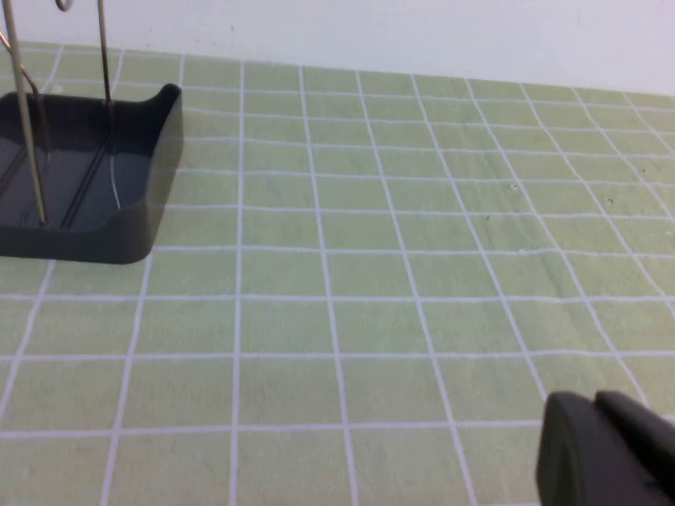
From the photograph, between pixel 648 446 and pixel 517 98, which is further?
pixel 517 98

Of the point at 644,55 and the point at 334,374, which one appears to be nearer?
the point at 334,374

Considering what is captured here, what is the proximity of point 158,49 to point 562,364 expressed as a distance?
1.354 ft

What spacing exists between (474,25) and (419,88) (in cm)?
7.0

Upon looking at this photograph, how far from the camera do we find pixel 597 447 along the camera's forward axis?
0.307ft

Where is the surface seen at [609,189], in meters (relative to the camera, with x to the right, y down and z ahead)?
(0.204, -0.058, 0.481)

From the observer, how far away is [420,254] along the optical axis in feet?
1.292

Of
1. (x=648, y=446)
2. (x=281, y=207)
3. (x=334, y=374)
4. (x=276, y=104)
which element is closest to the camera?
(x=648, y=446)

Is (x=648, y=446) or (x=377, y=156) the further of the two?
(x=377, y=156)

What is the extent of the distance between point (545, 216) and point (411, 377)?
185 millimetres

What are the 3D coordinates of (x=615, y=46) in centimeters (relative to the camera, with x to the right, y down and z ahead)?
(25.2, -19.9, 58.2)

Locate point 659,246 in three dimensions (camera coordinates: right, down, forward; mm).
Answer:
(219, -14, 437)

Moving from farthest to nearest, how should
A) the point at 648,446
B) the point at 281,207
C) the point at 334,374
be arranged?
the point at 281,207, the point at 334,374, the point at 648,446

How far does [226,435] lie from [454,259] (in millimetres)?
183

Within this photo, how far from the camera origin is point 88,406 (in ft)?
0.929

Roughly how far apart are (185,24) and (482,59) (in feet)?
0.855

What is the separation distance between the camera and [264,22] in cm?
53.9

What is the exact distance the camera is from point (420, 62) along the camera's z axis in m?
0.575

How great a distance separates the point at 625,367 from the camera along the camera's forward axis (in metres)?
0.348

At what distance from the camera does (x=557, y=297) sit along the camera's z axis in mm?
382

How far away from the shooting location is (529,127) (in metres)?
0.536

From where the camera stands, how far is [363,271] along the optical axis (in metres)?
0.375

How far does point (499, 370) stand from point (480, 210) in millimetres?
141
